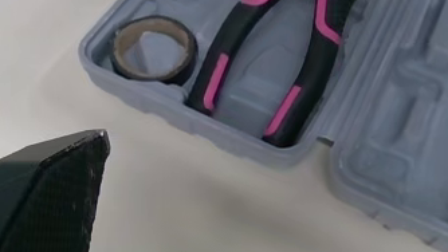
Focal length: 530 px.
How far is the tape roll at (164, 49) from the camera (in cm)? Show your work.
Physical size ≈ 4.2 cm
Endpoints: (112, 44), (196, 53)
Apparent size = √((196 - 112)² + (53 - 44)²) = 84 px
Distance = focal length · physical size / apparent size = 530 · 4.2 / 84 = 26.5 cm
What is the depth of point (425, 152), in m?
0.246
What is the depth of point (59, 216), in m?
0.077
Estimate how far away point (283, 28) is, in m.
0.280
